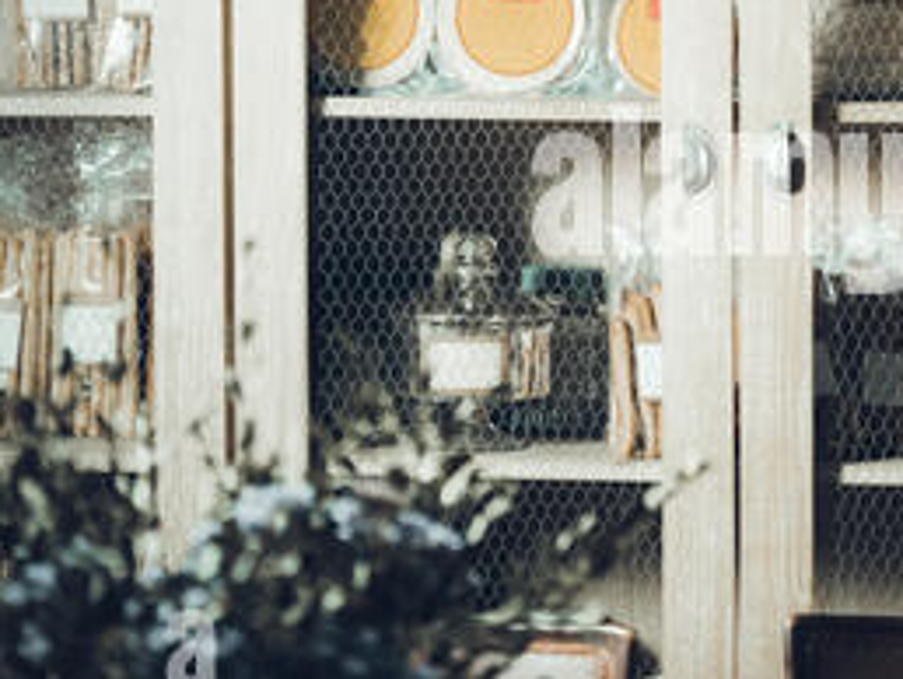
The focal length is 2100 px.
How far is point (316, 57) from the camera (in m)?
1.918
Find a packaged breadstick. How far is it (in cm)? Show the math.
Pixel: (103, 285)
Opposite edges: (92, 435), (113, 127)
Span in pixels = sqrt((113 - 92)^2 + (435 - 127)^2) = 309 px
True span ≈ 28.4 cm
Distance from the camera = focal length * true span / span in pixels = 2100 * 28.4 / 309 = 193.0 cm
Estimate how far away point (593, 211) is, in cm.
195.4
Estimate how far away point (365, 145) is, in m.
1.920
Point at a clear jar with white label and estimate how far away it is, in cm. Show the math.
Pixel: (477, 344)
Opposite edges: (467, 236), (491, 449)
Span in pixels = sqrt((491 - 467)^2 + (449 - 236)^2) = 214 px
True span ≈ 19.9 cm
Distance from the camera = focal length * true span / span in pixels = 2100 * 19.9 / 214 = 195.3 cm
